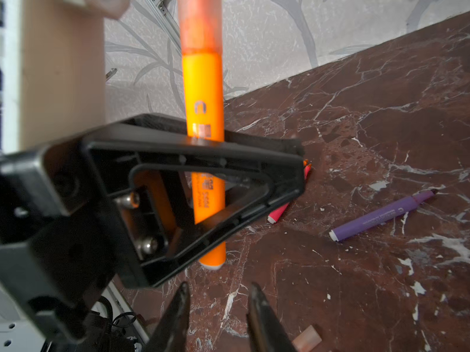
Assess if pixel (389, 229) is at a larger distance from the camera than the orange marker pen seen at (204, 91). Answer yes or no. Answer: Yes.
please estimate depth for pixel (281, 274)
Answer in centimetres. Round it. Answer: Roughly 29 cm from the viewpoint.
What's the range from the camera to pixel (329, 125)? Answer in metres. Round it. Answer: It's 0.42 m away.
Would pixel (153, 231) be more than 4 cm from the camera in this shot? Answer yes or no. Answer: Yes.
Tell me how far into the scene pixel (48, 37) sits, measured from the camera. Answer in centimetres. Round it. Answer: It's 6 cm away.
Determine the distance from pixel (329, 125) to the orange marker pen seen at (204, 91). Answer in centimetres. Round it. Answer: Just about 40 cm.
